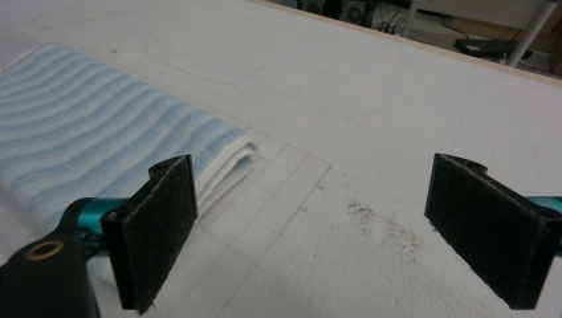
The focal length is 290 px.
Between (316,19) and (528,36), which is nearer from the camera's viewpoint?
(316,19)

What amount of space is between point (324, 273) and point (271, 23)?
366 mm

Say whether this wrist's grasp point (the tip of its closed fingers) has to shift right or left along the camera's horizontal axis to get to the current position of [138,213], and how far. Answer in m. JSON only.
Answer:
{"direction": "left", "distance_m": 0.043}

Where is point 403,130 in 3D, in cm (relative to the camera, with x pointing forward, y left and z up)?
(25.2, -10.8, 2.5)

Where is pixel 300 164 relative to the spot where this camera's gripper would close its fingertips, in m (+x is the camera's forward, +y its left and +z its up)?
(0.105, -0.006, 0.002)

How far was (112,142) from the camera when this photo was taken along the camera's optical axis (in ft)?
0.723

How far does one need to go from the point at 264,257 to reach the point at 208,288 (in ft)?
0.110

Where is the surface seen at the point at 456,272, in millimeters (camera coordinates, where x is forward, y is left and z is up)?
(163, -100, -65)

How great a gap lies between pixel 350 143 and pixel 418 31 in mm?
2291

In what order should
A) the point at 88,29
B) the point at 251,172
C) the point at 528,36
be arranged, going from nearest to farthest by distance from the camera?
the point at 251,172 → the point at 88,29 → the point at 528,36

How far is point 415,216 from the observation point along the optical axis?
18.9 centimetres

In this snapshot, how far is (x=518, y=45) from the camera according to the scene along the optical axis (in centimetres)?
149.4

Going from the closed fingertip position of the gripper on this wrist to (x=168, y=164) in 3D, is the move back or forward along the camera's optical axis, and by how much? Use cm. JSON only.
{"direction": "back", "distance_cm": 2.1}

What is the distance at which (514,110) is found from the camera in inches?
11.08

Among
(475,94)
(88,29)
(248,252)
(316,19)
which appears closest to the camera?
(248,252)

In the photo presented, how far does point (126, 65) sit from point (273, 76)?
0.528ft

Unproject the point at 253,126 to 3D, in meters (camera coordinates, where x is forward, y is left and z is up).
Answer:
(0.247, 0.023, 0.027)

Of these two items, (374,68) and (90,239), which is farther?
(374,68)

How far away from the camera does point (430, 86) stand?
0.307m

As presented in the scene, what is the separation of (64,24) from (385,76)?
42.1 cm

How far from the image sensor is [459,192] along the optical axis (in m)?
0.082

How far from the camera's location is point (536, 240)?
0.060 m

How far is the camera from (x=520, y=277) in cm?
6.4

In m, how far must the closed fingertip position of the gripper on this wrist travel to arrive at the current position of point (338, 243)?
0.080

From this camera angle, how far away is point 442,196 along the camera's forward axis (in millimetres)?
91

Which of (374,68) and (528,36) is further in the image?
(528,36)

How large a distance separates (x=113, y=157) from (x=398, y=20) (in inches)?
87.79
